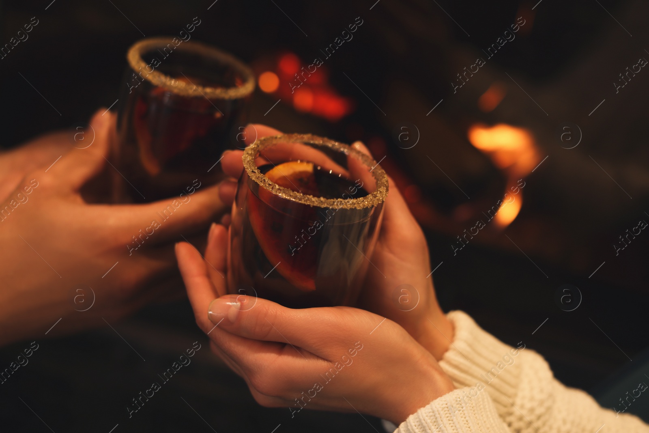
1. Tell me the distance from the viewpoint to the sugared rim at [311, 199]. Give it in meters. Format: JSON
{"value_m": 0.275}
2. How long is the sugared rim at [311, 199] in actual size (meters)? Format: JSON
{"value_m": 0.081}
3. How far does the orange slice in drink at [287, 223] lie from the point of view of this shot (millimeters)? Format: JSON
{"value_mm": 280}
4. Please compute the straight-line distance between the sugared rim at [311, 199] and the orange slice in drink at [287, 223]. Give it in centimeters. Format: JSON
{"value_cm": 1.9}
